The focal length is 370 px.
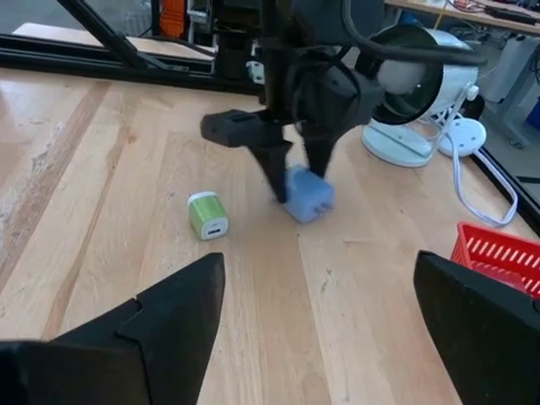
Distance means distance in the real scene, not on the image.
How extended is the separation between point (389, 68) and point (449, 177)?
6.68 inches

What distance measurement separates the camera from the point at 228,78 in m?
0.550

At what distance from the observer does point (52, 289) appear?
0.895 feet

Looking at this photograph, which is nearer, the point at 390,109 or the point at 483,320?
the point at 483,320

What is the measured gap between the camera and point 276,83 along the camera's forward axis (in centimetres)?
30.1

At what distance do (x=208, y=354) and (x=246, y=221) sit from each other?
26.6 cm

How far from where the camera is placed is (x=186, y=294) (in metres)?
0.076

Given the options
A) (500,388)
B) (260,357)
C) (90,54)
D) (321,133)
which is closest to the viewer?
(500,388)

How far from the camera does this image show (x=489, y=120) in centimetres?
267.9

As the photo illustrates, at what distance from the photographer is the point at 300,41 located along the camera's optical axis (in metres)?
0.281

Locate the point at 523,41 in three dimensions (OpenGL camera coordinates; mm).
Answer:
(1831, 1165, -2524)

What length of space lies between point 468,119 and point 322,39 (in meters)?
0.370

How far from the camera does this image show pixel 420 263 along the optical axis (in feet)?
0.331

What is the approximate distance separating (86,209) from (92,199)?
0.046 ft

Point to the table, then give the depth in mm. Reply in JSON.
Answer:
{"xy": [270, 293], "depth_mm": 299}

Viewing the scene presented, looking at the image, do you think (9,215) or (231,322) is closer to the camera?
(231,322)

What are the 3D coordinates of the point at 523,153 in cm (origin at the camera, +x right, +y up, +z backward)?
(174.1, 33.6, -240.4)

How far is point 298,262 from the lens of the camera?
0.327 m
